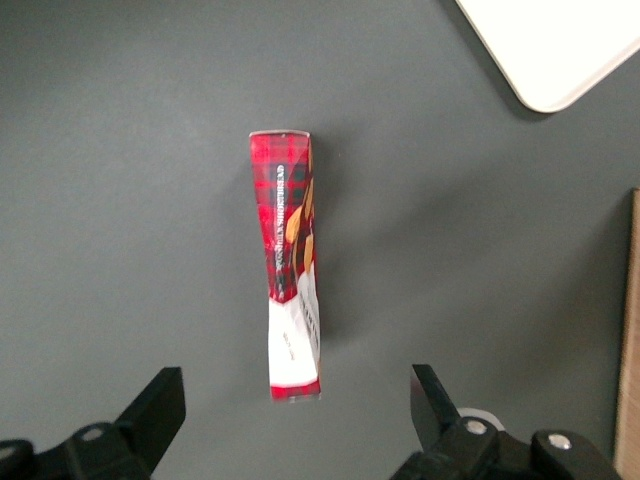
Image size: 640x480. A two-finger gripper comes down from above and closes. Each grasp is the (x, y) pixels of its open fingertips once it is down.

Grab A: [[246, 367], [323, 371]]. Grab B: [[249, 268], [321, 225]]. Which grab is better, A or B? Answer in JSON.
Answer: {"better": "B", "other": "off_balance"}

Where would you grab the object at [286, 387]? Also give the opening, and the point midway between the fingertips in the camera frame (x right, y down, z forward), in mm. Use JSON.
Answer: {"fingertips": [[255, 271], [313, 268]], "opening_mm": 46, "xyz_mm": [-30, 19, 307]}

